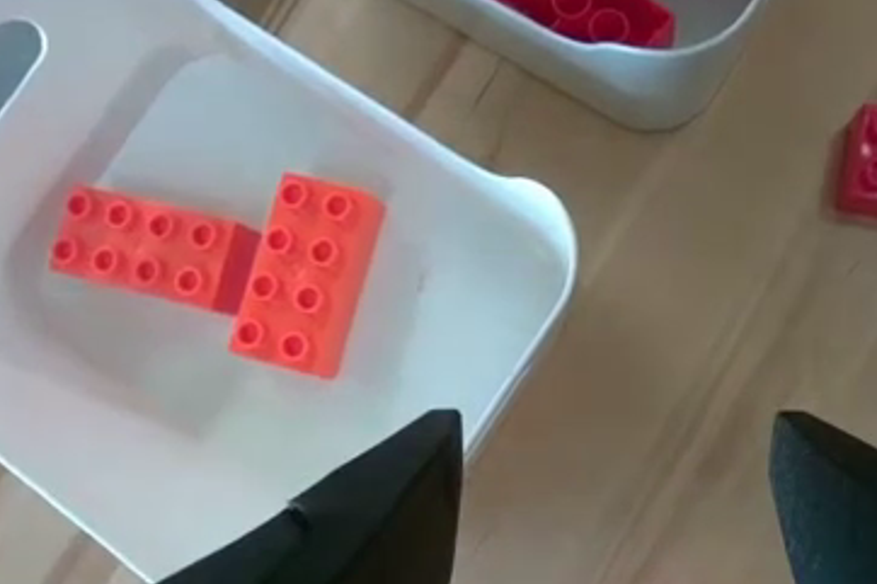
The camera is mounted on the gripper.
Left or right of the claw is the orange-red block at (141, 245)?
Left
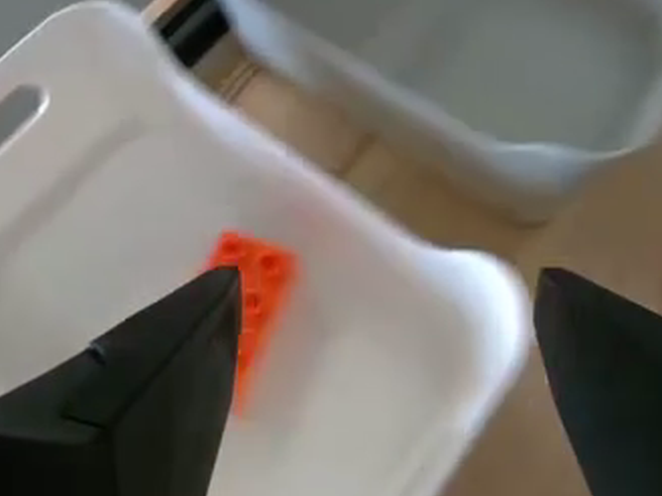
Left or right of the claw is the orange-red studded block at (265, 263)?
Left
